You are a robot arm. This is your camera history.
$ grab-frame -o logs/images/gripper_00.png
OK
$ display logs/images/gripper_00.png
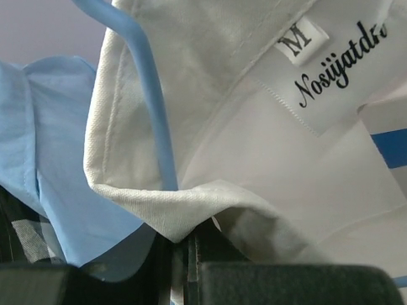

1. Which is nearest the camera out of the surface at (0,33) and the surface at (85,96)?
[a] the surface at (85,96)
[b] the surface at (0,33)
a
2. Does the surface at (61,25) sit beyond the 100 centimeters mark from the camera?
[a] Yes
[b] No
b
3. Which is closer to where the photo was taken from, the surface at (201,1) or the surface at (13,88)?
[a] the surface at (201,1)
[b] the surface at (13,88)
a
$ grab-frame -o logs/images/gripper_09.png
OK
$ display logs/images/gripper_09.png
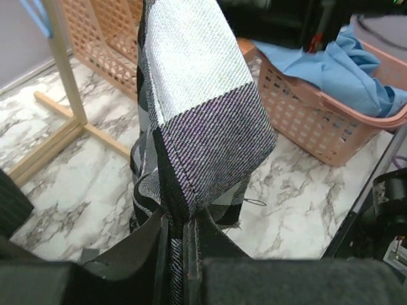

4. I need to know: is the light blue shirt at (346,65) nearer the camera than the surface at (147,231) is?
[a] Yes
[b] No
b
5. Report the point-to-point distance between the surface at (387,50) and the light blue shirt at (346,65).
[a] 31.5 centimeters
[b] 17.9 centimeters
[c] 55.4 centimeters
b
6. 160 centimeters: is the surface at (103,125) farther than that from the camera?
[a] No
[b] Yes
a
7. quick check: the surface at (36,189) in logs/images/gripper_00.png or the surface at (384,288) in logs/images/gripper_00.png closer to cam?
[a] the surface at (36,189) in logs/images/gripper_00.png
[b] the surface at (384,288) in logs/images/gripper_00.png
b
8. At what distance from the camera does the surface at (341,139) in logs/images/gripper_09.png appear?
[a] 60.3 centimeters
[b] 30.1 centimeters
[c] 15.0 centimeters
a
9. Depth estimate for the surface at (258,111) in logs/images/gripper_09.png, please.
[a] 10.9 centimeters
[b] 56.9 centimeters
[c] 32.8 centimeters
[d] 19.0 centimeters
a
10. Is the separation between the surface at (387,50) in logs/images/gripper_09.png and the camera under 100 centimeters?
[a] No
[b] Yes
b
